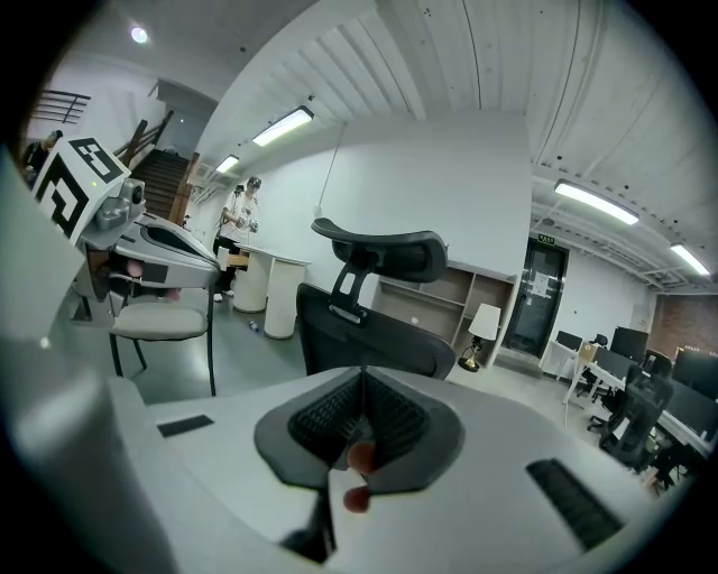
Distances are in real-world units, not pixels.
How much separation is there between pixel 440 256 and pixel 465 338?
2.945ft

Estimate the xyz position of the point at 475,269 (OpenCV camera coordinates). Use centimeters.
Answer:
(71.5, -10.3, 96.6)

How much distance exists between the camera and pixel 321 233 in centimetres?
34.5

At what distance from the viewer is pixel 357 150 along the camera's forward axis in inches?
61.33

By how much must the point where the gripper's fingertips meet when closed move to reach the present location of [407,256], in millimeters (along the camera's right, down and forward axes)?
(108, -120, 265)

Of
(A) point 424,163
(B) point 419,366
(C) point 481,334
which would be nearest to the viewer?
(B) point 419,366

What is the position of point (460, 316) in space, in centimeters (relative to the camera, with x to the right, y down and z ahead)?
(63.5, 20.2, 100.7)

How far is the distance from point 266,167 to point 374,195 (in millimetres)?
2584

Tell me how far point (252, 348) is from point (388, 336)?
1.30m

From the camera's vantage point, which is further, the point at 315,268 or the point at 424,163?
the point at 315,268

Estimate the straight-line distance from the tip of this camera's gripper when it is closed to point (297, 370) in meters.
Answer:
1.26

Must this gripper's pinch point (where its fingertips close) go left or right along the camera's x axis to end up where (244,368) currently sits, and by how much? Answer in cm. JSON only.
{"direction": "left", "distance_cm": 79.9}

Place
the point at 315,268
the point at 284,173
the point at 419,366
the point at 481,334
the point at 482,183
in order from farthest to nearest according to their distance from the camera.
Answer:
1. the point at 284,173
2. the point at 315,268
3. the point at 482,183
4. the point at 481,334
5. the point at 419,366

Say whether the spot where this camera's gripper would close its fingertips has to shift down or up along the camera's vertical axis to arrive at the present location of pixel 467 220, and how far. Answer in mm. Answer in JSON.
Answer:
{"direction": "up", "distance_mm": 525}

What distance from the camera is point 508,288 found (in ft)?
2.86

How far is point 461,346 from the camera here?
3.199ft

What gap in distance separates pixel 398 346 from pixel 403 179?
1.44 metres

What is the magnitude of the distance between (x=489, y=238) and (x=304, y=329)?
4.112 feet

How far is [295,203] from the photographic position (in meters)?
1.96

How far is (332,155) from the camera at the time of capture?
1721 millimetres

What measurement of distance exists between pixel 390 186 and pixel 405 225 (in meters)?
0.42

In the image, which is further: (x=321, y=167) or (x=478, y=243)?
(x=321, y=167)

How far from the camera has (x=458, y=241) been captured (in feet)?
3.59

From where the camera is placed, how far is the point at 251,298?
1713 mm

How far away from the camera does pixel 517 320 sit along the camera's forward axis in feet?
9.53

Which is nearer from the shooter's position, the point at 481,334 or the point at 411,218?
the point at 481,334

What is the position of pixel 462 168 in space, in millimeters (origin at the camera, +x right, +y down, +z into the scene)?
(792, -930, 1075)
